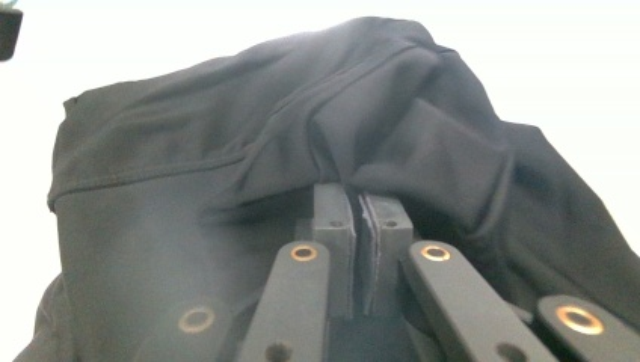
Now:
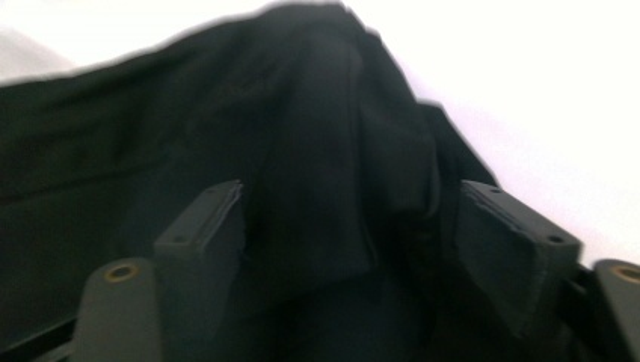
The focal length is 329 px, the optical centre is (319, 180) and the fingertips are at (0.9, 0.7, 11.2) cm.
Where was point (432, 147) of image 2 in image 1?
[509, 156]
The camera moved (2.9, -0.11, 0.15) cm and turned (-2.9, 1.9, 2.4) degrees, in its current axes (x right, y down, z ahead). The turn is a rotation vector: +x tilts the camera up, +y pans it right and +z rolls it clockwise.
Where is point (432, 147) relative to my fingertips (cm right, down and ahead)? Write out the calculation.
Match in image 1: (509, 156)
Lens distortion: small
With the camera's turn undone = (509, 156) rotated by (2.9, -1.9, -2.4) degrees = (494, 132)
Shift in x = 494 − 432 = 62 px
Pixels from centre = 494 − 319 = 175 px
Depth = (focal length × move right − pixels from centre × move ahead) / shift = (329 × 2.9 − 175 × 0.15) / 62 = (954.1 − 26.25) / 62 = 927.85 / 62 = 15.0 cm
Right of the camera = (x − centre x) × depth / focal length = (432 − 319) × 15.0 / 329 = 5.2 cm
Down from the camera = (y − centre y) × depth / focal length = (147 − 180) × 15.0 / 329 = -1.5 cm
From the fingertips = (right, down, depth) − fingertips = (5.2, -1.5, 15.0) − (0.9, 0.7, 11.2) = (4.3, -2.2, 3.8) cm
Between the fingers? no
